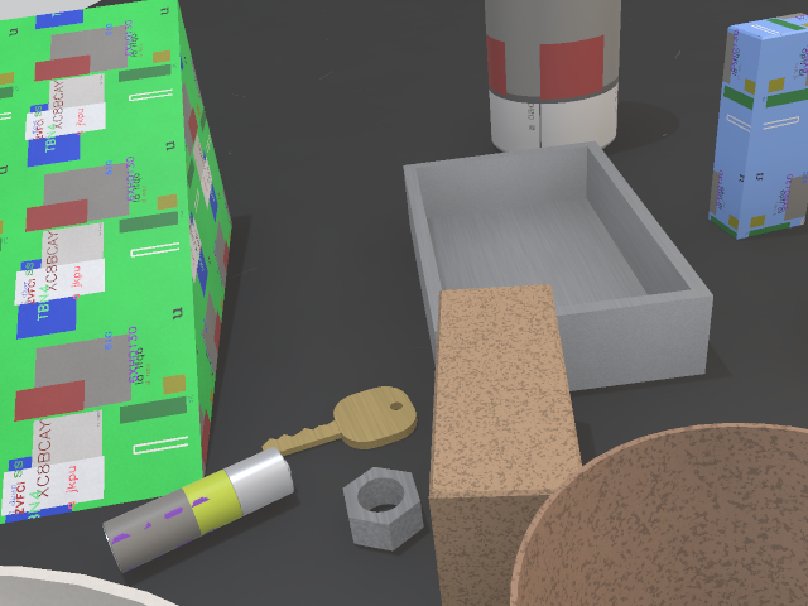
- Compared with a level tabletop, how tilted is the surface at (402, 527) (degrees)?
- about 90 degrees
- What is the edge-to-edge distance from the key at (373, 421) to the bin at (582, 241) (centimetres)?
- about 0.9 centimeters
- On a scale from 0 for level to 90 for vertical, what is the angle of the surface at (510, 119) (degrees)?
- about 90 degrees
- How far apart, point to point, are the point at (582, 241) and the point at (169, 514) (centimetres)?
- about 19.7 centimeters
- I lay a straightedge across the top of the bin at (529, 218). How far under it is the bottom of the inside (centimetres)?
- about 2.5 centimeters
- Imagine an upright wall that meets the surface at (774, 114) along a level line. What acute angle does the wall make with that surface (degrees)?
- about 0 degrees
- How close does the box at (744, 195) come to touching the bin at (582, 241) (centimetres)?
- about 4.1 centimeters
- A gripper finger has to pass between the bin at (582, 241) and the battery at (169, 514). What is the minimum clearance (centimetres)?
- about 5.4 centimeters
